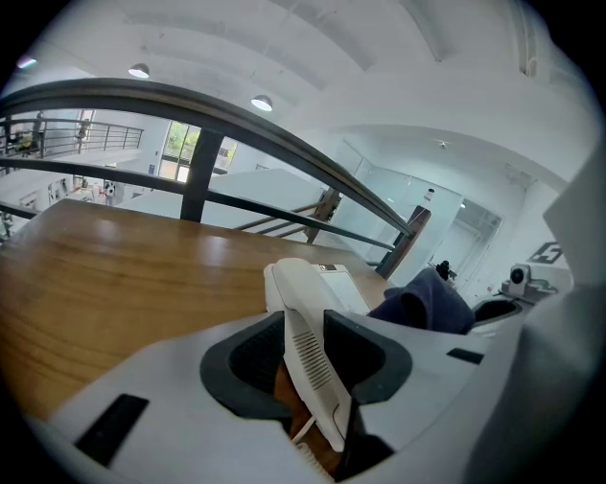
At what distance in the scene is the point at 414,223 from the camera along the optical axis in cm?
129.1

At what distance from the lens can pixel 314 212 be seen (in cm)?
277.8

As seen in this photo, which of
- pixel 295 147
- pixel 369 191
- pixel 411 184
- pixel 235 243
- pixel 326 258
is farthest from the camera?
pixel 411 184

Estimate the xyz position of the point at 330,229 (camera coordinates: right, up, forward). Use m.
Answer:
(0.127, 0.058, 0.664)

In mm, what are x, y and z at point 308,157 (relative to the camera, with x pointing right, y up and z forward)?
(15, 258, 406)

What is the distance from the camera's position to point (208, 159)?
0.308 m

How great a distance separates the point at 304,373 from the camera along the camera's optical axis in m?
0.102

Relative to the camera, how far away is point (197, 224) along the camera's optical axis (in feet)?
0.988

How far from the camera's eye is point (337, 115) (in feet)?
9.652

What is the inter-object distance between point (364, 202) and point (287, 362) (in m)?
0.680

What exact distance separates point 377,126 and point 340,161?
6.361 ft

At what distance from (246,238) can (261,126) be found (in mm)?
293

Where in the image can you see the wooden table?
(102, 286)

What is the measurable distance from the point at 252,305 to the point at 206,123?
408 millimetres

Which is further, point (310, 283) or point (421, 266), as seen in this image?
point (421, 266)

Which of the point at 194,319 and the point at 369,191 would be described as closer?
the point at 194,319

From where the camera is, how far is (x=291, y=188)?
2247 millimetres

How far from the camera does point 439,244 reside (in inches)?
117.88
